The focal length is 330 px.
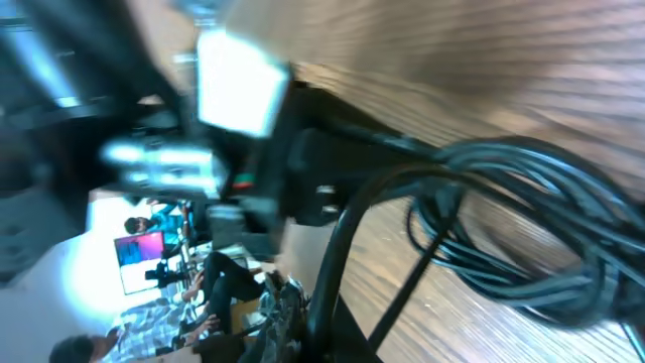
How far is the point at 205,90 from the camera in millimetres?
107

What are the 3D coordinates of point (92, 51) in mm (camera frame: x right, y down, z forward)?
(-99, -56, 140)

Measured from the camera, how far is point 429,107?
0.224 m

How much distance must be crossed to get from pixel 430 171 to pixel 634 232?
0.263 ft

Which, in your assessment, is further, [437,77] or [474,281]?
[437,77]

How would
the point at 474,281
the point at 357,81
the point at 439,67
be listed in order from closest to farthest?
1. the point at 474,281
2. the point at 439,67
3. the point at 357,81

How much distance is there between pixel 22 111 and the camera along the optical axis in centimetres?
14.8

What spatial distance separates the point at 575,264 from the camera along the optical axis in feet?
0.511

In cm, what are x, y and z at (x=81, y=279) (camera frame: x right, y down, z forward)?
(-185.1, 77.4, 251.0)

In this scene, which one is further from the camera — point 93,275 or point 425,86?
point 93,275

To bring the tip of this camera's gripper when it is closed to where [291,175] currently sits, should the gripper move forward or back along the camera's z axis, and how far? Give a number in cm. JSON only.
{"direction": "forward", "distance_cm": 4.7}

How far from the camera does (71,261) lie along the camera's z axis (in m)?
2.478

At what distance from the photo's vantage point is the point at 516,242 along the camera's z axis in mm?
181

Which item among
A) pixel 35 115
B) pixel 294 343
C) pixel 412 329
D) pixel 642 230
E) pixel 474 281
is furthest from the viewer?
pixel 412 329

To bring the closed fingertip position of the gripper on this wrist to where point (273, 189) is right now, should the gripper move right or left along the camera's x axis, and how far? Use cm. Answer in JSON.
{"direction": "left", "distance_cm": 1.8}

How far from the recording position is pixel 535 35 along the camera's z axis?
0.524 feet

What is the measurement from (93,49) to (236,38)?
0.293ft

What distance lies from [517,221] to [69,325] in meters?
3.320

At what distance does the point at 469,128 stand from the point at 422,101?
0.043 m

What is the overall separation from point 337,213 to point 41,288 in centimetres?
320.4

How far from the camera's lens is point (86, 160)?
0.570 feet

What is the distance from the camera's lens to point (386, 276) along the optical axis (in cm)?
29.1

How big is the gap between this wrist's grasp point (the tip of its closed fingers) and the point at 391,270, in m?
0.204

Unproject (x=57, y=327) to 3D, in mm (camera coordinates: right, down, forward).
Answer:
(-2030, 1141, 2510)

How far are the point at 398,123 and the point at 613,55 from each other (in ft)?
0.439

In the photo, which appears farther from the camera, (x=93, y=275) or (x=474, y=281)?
(x=93, y=275)

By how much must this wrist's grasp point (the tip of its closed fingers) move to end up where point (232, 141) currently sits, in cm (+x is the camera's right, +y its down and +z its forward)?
(-3.9, -5.2, 5.1)
